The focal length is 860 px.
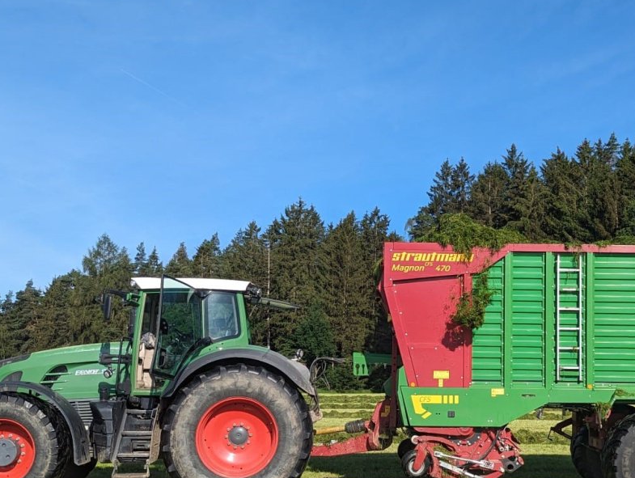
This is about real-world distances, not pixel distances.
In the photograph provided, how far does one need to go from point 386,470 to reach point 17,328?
237ft

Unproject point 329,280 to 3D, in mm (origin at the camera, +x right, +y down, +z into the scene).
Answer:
(1002, 3268, 67143)

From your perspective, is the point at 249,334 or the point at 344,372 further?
the point at 344,372

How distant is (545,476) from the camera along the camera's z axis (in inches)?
486

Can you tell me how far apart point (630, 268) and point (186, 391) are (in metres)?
5.69

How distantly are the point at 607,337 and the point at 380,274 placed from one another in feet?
9.81

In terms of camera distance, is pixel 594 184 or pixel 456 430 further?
pixel 594 184

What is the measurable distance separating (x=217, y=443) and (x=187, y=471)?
0.51 meters

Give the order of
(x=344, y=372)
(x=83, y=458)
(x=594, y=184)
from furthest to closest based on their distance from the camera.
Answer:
(x=594, y=184), (x=344, y=372), (x=83, y=458)

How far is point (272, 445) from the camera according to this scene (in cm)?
1035

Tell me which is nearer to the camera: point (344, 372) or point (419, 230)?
point (419, 230)

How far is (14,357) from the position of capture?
11.7 metres

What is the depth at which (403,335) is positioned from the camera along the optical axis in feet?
34.7

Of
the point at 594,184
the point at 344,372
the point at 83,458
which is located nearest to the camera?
the point at 83,458

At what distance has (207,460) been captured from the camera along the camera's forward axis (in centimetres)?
1033

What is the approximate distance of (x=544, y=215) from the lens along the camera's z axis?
213 feet

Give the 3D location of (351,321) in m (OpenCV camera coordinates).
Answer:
(2.45, 5.90, 60.88)

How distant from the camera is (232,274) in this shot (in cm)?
7089

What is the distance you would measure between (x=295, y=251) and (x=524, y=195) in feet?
68.9

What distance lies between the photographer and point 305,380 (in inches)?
414

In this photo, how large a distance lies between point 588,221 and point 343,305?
18892 millimetres

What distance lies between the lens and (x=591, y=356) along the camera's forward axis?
10295mm

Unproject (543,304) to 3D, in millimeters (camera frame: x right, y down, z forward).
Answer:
(2834, 820, 10502)
